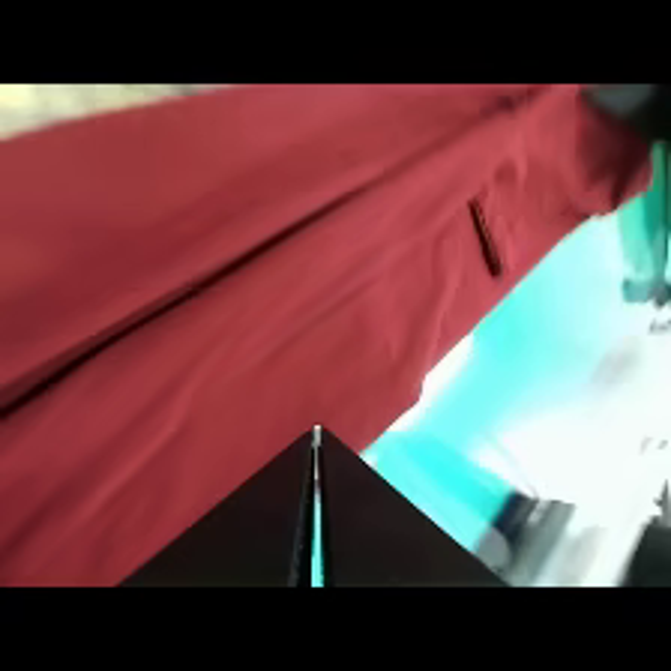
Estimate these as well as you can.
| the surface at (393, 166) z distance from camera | 417 millimetres |
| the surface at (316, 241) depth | 373 millimetres |
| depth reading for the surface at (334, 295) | 388 millimetres |
